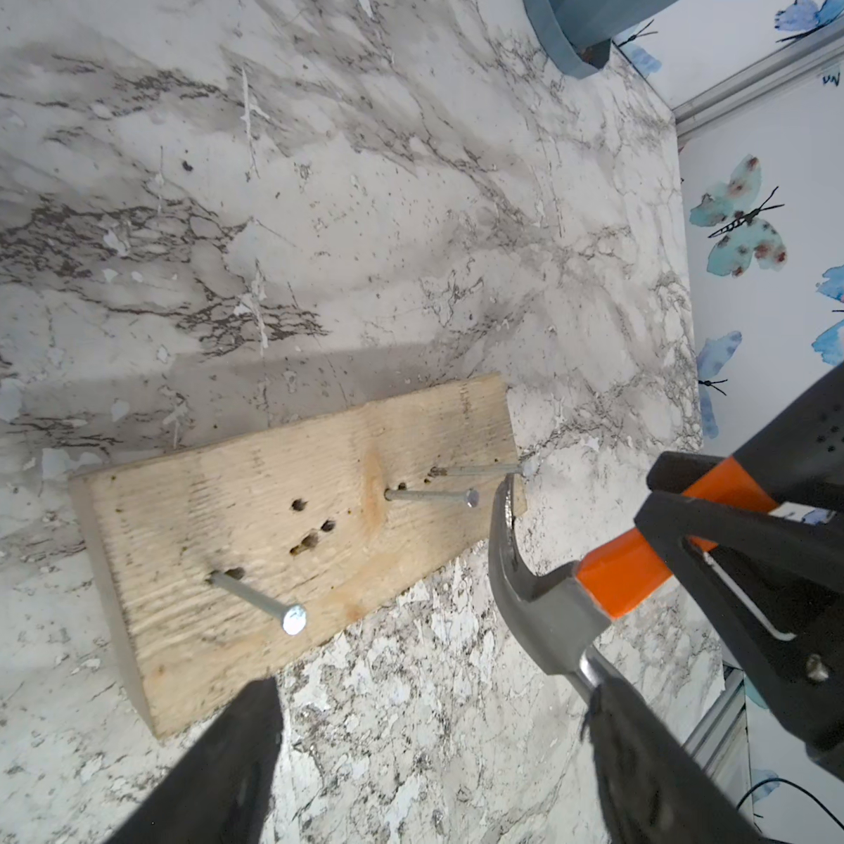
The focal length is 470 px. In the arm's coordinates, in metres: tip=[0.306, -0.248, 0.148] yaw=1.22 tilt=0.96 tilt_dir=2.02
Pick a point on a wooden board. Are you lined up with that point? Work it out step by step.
Wooden board: pixel (188, 514)
Spot straight below the gripper: (238, 623)
Gap right in the picture ≈ -0.019 m
Gap up in the picture ≈ 0.034 m
Picture right, in the arm's axes = (cos(yaw), sin(yaw)) = (cos(1.22), sin(1.22)) = (0.344, 0.939)
Picture up, in the arm's axes = (-sin(yaw), cos(yaw)) = (-0.939, 0.344)
Move = gap right × picture right + gap up × picture up = -0.019 × (0.344, 0.939) + 0.034 × (-0.939, 0.344) = (-0.038, -0.006) m
Goal = tip + move = (0.306, -0.248) + (-0.038, -0.006) = (0.268, -0.254) m
Length of the move = √((-0.038)² + (-0.006)²) = 0.038 m
Lined up (within 0.02 m)? 0.038 ≥ 0.02, so no
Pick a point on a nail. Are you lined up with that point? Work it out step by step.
Nail: pixel (465, 496)
Spot straight below the gripper: (238, 623)
Gap right in the picture ≈ 0.077 m
Gap up in the picture ≈ 0.040 m
Picture right, in the arm's axes = (cos(yaw), sin(yaw)) = (cos(1.22), sin(1.22)) = (0.344, 0.939)
Picture up, in the arm's axes = (-sin(yaw), cos(yaw)) = (-0.939, 0.344)
Move = gap right × picture right + gap up × picture up = 0.077 × (0.344, 0.939) + 0.040 × (-0.939, 0.344) = (-0.011, 0.086) m
Goal = tip + move = (0.306, -0.248) + (-0.011, 0.086) = (0.295, -0.162) m
Length of the move = √((-0.011)² + 0.086²) = 0.087 m
Lined up (within 0.02 m)? 0.087 ≥ 0.02, so no
